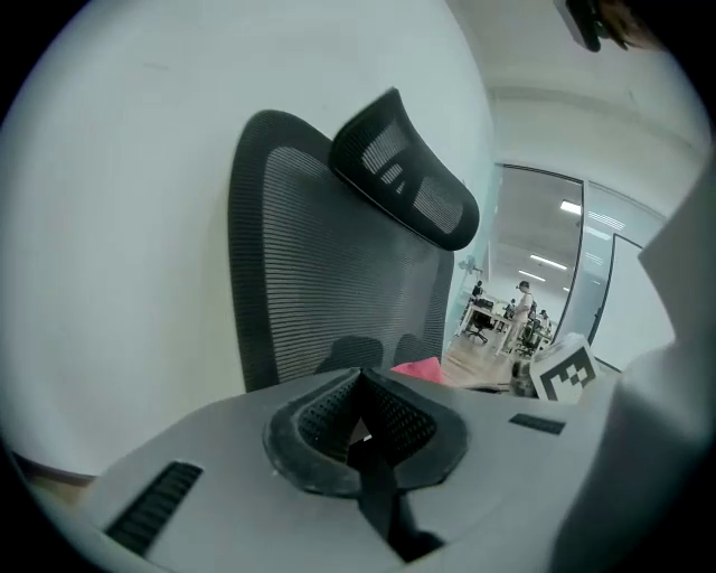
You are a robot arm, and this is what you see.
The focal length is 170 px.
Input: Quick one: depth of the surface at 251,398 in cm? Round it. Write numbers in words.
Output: six centimetres
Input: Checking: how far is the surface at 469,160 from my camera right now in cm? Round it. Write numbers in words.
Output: sixty-nine centimetres
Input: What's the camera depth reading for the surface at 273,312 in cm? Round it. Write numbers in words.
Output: seventeen centimetres
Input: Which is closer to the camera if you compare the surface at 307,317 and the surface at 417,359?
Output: the surface at 307,317
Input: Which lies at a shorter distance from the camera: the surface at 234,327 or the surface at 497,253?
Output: the surface at 234,327
